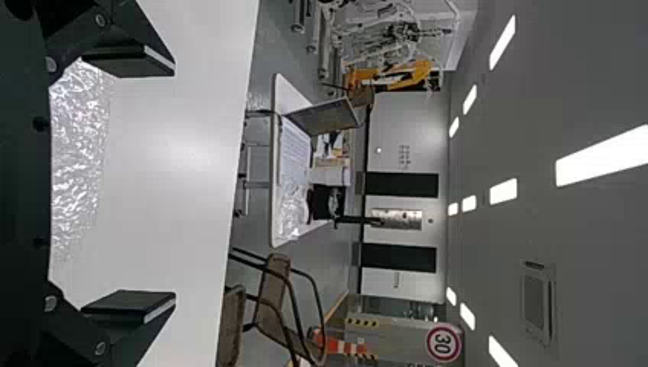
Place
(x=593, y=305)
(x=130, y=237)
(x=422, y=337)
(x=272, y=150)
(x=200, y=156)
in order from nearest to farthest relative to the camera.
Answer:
1. (x=130, y=237)
2. (x=200, y=156)
3. (x=272, y=150)
4. (x=593, y=305)
5. (x=422, y=337)

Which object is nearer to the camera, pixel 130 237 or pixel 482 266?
pixel 130 237

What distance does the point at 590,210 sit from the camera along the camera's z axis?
2780 millimetres

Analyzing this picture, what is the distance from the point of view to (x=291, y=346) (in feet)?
4.988

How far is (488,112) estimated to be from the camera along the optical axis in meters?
6.208

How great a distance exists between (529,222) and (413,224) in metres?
6.558

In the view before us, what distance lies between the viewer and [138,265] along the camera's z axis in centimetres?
41.4

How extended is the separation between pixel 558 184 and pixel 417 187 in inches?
290.55

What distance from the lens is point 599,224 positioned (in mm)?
2643

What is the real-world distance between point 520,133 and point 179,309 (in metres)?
4.993

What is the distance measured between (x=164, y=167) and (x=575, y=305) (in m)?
3.650

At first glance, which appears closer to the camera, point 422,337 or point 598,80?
point 598,80

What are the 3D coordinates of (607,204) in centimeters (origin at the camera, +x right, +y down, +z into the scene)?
(215.9, 17.2, 255.2)

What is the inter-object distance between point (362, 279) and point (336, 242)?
4.338 metres

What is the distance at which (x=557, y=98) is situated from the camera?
3505 mm

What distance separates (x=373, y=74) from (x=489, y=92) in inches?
87.20

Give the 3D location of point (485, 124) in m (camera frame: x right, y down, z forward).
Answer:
(3.028, -1.114, 6.418)

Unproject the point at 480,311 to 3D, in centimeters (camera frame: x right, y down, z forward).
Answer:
(275.3, 235.2, 599.8)

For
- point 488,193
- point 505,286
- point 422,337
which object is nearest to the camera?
point 505,286

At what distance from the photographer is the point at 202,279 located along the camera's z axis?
54.0 cm

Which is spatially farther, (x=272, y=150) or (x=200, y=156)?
(x=272, y=150)

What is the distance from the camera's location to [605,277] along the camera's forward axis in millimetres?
2539

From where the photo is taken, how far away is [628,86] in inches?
94.50
